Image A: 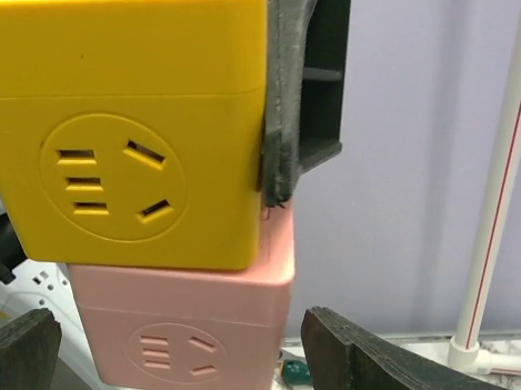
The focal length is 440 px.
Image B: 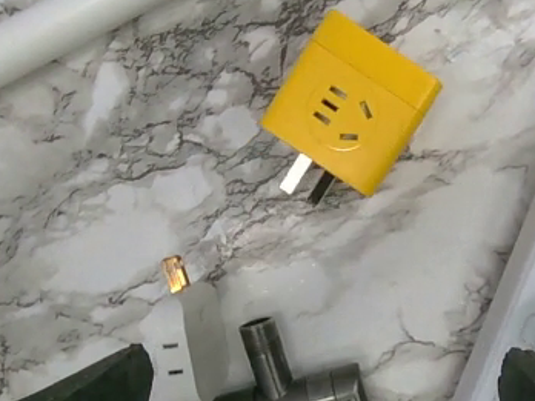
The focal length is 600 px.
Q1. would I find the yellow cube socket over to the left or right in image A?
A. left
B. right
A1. A

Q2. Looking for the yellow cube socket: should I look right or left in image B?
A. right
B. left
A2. A

